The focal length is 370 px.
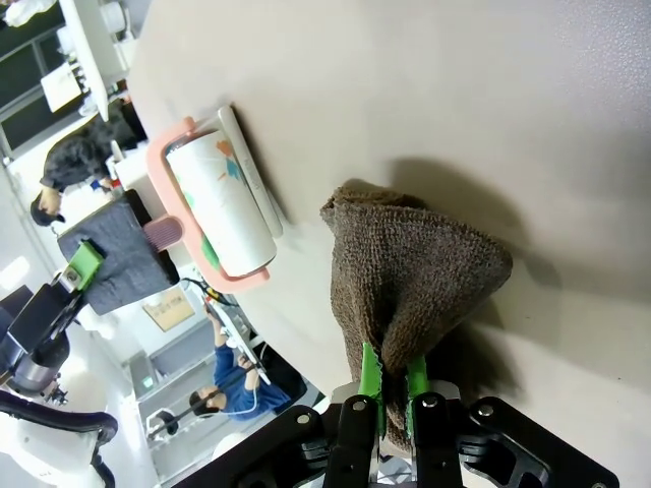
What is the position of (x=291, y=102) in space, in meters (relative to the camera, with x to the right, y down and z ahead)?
(-0.015, -0.080, 0.183)

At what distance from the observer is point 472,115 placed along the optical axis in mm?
104

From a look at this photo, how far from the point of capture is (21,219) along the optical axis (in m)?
3.939

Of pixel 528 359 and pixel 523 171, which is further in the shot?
pixel 528 359

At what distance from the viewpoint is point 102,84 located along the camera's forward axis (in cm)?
105.9

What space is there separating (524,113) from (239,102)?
192mm

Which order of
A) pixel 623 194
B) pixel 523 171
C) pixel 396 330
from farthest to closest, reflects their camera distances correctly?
1. pixel 396 330
2. pixel 523 171
3. pixel 623 194

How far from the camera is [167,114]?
40.4cm

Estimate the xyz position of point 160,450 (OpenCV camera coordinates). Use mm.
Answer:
(-1920, 2352, 3754)

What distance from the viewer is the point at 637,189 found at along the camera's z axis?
6.9cm

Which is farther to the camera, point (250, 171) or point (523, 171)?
point (250, 171)

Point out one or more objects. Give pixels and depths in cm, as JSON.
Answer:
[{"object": "table", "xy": [487, 92], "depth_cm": 9.4}, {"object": "cloth", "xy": [418, 269], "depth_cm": 12.5}]

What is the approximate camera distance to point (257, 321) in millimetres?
700

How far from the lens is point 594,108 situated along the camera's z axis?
0.070 meters

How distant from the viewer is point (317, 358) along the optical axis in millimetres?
457

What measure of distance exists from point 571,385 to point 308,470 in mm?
112

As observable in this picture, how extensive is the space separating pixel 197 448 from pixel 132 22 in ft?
14.837
